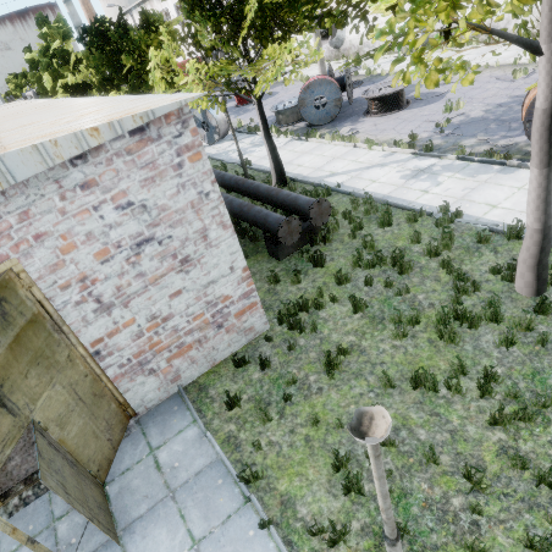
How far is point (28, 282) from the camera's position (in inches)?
224

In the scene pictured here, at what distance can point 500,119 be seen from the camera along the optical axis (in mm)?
14856

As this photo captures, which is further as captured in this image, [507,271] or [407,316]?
[507,271]

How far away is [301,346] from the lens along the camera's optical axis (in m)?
8.29

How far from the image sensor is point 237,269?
7.90m

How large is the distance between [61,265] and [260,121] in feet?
33.2

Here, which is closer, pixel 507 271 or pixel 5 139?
pixel 5 139

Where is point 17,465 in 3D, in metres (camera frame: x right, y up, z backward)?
(-5.31, -3.91, -7.33)

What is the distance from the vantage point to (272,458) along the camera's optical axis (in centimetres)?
635

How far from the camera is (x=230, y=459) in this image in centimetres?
650

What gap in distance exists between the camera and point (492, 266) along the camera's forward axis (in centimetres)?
855

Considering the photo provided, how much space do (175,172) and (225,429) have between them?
15.3 feet

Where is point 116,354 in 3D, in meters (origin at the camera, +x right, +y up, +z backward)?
(-3.00, -1.49, -6.97)

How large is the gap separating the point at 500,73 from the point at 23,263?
67.9 feet

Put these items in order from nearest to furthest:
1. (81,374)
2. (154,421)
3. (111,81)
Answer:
(81,374)
(154,421)
(111,81)

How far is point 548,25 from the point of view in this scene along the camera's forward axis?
18.4ft

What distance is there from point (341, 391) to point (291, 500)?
2.11m

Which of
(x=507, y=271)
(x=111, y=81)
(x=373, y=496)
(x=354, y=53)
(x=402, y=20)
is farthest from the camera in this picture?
(x=354, y=53)

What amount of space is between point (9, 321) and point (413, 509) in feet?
20.5

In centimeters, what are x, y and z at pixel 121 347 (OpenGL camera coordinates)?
(-290, -135, -698)

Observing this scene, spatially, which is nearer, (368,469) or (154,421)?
(368,469)

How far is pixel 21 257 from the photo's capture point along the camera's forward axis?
554cm

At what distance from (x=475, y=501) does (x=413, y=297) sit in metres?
4.24
